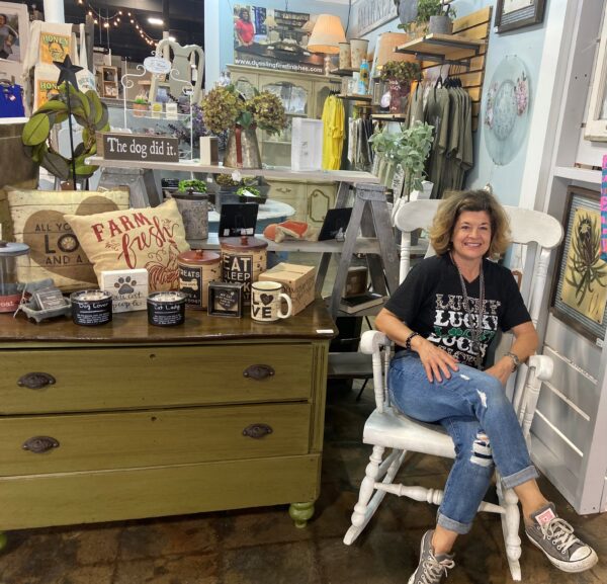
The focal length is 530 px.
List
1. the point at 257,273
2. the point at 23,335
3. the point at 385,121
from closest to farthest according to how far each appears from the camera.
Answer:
the point at 23,335, the point at 257,273, the point at 385,121

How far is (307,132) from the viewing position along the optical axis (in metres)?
2.23

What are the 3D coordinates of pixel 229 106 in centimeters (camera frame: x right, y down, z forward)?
(-29, -73, 210)

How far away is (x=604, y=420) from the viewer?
199 centimetres

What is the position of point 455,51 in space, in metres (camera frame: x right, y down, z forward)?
(1.07, -1.70, 3.77)

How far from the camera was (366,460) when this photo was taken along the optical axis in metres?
2.34

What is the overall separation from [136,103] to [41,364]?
3.57 m

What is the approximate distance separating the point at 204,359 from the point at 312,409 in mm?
402

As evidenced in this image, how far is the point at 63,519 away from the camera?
172cm

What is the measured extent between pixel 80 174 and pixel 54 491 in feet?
4.20

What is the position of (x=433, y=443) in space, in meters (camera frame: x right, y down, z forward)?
(0.40, 0.47, 1.64)

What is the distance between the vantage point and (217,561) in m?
1.76

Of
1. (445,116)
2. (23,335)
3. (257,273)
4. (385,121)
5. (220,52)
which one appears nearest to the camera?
(23,335)

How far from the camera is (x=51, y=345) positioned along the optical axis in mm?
1562

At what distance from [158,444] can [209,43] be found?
22.6ft

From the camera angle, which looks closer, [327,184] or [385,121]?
[385,121]

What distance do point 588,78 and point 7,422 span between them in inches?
95.3

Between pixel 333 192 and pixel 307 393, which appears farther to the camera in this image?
pixel 333 192

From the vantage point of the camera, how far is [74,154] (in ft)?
7.50

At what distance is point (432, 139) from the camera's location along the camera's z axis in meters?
3.29

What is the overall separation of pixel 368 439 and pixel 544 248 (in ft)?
3.12

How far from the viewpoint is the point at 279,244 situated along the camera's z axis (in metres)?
2.30
